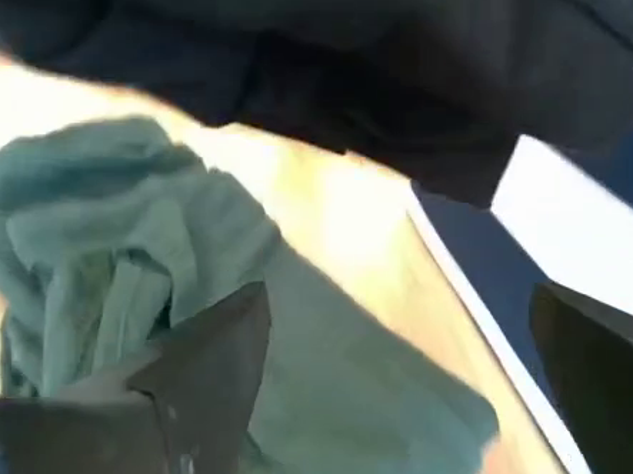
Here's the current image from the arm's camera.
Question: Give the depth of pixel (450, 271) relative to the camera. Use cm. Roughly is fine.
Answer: Approximately 41 cm

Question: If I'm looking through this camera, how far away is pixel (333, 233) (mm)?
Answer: Approximately 398 mm

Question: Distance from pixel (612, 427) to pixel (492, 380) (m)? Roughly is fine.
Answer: Approximately 0.26 m

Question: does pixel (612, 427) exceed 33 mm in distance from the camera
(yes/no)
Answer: Yes

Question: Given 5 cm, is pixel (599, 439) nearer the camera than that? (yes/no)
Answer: No

